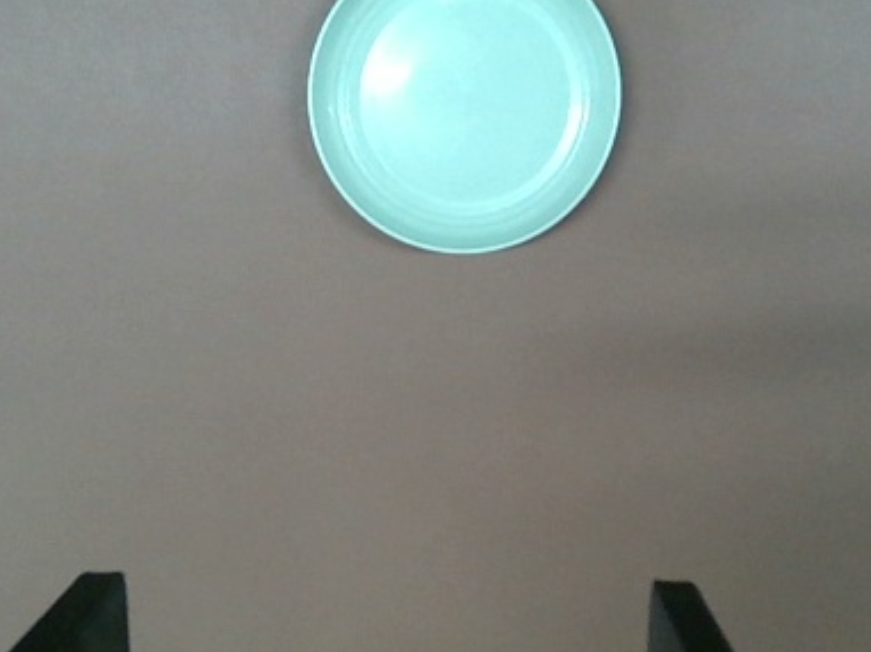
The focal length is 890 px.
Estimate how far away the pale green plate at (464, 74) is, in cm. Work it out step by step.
Real size ~ 19.8 cm
Edge pixels: (308, 93), (619, 93)
Size in pixels = 619 - 308 = 311 px
Distance = focal length * real size / size in pixels = 890 * 19.8 / 311 = 56.7 cm
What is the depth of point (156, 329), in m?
0.624
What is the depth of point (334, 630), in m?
0.667
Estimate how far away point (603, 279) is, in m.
0.608
